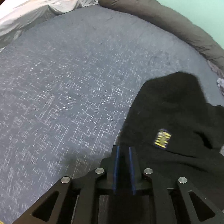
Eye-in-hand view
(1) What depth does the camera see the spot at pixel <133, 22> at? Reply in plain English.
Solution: Around 51.8 cm.
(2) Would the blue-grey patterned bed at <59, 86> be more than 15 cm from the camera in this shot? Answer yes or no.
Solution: yes
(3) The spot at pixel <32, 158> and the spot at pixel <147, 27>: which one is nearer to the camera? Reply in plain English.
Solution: The spot at pixel <32, 158> sits closer.
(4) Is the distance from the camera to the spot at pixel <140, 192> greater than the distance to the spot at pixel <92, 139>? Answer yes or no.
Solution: no
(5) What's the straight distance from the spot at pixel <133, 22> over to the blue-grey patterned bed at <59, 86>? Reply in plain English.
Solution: Just about 62.9 cm.
